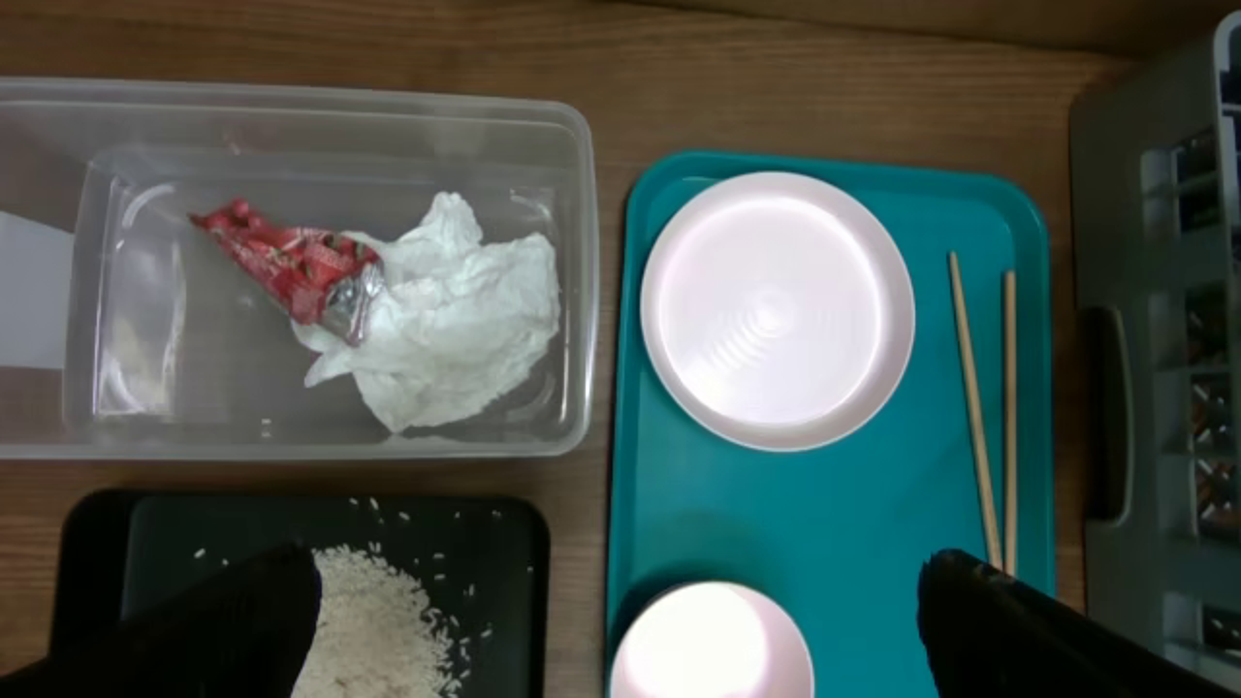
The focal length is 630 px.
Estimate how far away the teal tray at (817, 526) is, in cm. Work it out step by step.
Actual size ≈ 30.9 cm
Opposite edges: (615, 416), (1052, 436)
Apparent size = √((1052 - 615)² + (436 - 416)²) = 437 px
Depth = focal length · actual size / apparent size = 630 · 30.9 / 437 = 44.5 cm
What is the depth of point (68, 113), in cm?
32.7
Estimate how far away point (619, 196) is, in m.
0.436
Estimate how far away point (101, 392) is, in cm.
38.6
